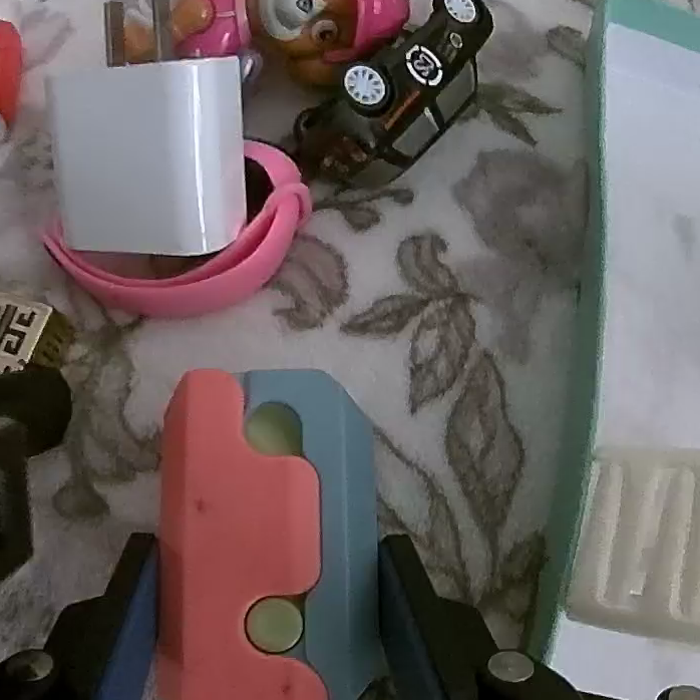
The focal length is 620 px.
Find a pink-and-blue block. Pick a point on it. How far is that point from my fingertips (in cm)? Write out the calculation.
Where the fingertips would meet: pixel (267, 557), depth ~ 12.9 cm
Pink-and-blue block: pixel (252, 543), depth ~ 10.6 cm
Forward = object depth - fingertip depth = 10.6 - 12.9 = -2.3 cm
Right of the fingertips ~ -0.3 cm
Down from the fingertips ~ -0.9 cm
Straight-line distance = sqrt(forward**2 + right**2 + down**2) = sqrt((-2.3)**2 + (-0.3)**2 + (-0.9)**2) = 2.5 cm
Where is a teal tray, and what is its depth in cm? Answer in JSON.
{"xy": [602, 160], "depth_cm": 11.0}
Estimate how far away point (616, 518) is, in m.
0.086
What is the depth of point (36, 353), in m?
0.135
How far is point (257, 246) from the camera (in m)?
0.138
